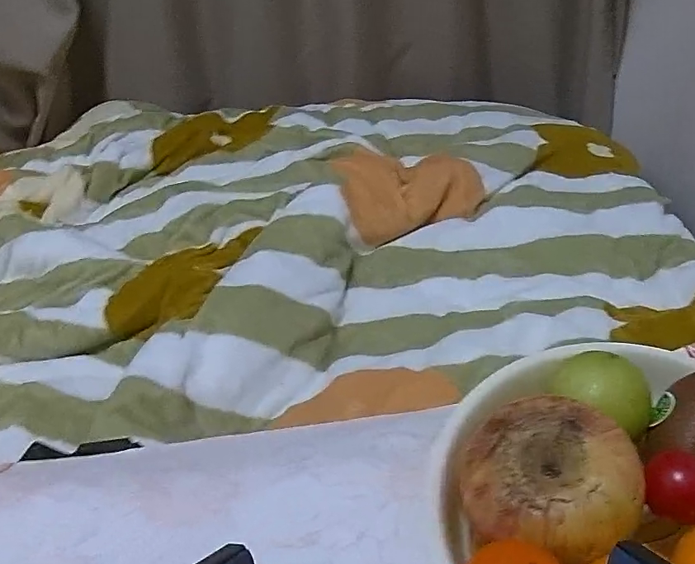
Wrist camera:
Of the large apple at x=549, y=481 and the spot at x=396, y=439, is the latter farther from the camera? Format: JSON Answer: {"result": true}
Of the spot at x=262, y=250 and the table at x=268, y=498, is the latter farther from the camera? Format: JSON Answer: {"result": false}
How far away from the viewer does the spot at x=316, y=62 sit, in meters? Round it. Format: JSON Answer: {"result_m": 1.30}
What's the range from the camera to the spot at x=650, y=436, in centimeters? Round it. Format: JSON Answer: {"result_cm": 24}
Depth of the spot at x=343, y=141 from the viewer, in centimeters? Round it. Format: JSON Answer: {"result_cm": 97}
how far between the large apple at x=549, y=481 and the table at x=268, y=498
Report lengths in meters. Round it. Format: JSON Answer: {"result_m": 0.13}
